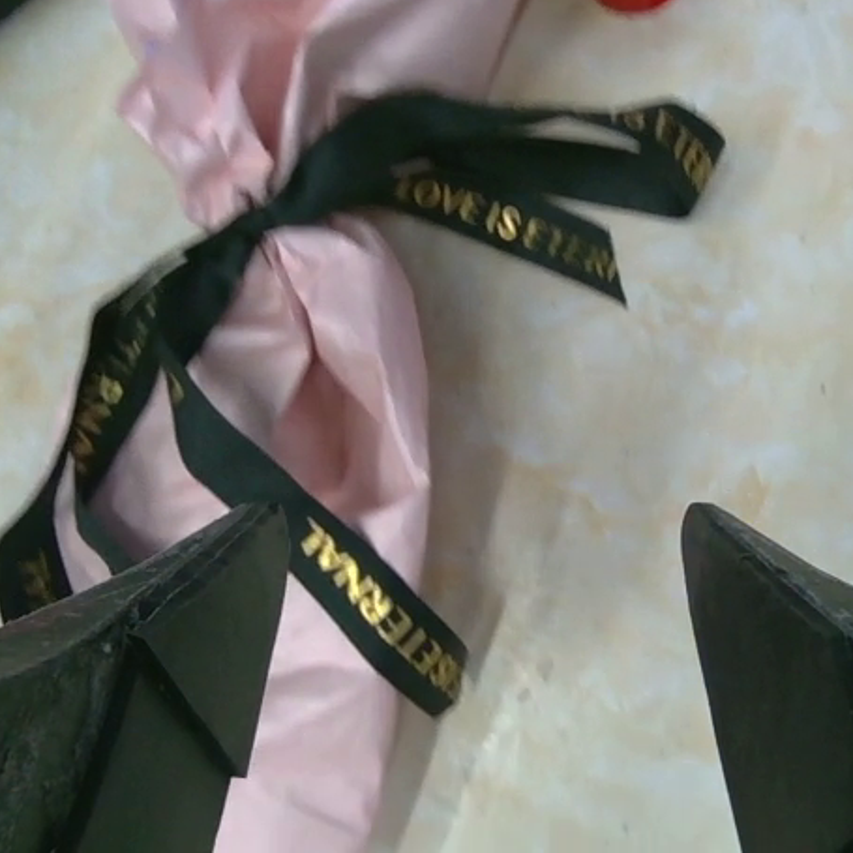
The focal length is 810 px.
[request] Taking the pink paper at pixel [274, 36] as reference, does the black gold-lettered ribbon at pixel [462, 164] lie to the right or left of it in the picture?
[reply] right
[request] Measured from the pink paper at pixel [274, 36], is the black gold-lettered ribbon at pixel [462, 164] up or down in the camera frame?
[reply] down
